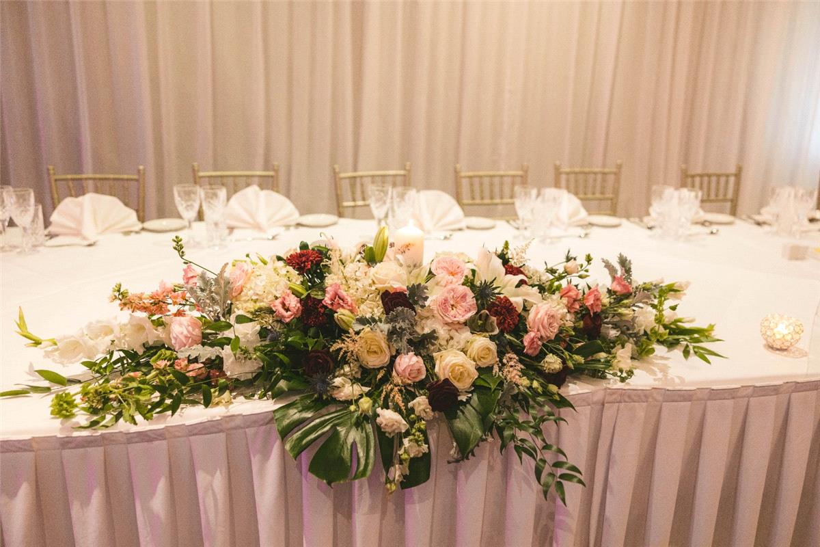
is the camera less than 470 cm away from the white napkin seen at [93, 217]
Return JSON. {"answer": true}
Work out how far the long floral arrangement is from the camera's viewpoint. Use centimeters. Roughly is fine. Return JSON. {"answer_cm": 183}
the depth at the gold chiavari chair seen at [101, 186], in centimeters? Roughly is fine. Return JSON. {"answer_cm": 370}
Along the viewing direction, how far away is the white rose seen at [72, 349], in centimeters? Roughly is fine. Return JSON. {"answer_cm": 189}
